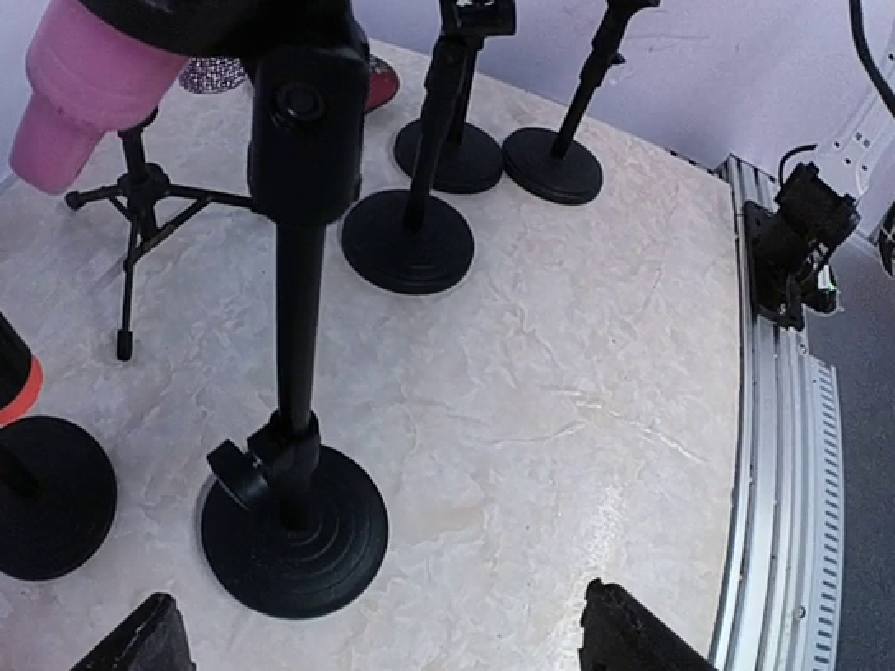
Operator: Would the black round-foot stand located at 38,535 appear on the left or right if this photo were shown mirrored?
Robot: right
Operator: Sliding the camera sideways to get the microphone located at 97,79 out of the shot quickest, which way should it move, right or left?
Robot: right
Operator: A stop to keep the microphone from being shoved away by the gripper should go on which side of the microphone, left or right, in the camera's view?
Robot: left
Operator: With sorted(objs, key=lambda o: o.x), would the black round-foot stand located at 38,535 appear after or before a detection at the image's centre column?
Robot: before
